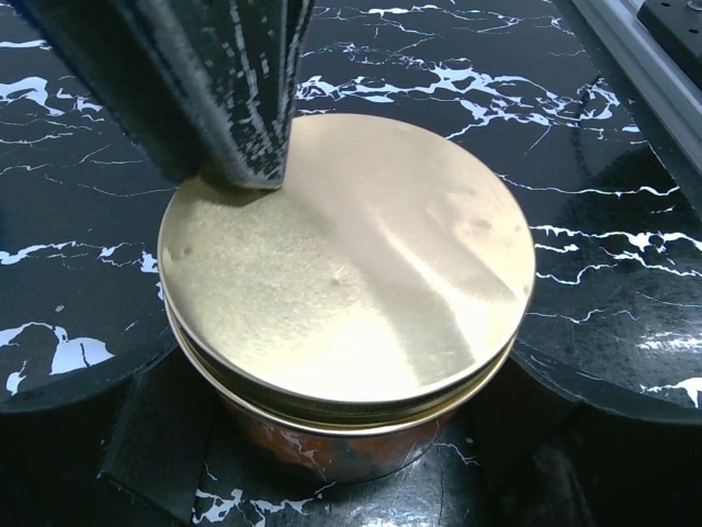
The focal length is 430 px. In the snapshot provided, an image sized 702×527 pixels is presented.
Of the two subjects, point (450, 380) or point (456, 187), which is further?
point (456, 187)

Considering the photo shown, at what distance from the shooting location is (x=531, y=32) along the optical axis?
296 mm

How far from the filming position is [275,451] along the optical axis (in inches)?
4.27

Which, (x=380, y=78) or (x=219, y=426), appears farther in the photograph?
(x=380, y=78)

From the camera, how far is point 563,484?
81 millimetres

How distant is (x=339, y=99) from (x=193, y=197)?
0.17 metres

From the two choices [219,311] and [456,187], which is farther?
[456,187]

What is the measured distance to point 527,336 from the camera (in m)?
0.15

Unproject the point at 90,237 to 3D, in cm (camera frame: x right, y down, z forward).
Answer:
(-11.0, -1.2, 17.8)

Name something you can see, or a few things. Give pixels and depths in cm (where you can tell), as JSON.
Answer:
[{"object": "jar", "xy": [296, 439]}, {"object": "gold lid", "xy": [351, 264], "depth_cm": 8.9}]

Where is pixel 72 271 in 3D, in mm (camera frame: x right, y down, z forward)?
(-111, 2, 167)

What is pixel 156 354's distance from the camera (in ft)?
0.33

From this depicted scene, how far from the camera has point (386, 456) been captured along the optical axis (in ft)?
0.33

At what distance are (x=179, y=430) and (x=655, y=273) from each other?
18.3 centimetres

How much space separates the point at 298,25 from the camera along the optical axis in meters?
0.09

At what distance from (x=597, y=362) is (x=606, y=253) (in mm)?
54

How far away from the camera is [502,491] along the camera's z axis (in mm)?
111

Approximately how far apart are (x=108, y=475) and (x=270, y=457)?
48 mm
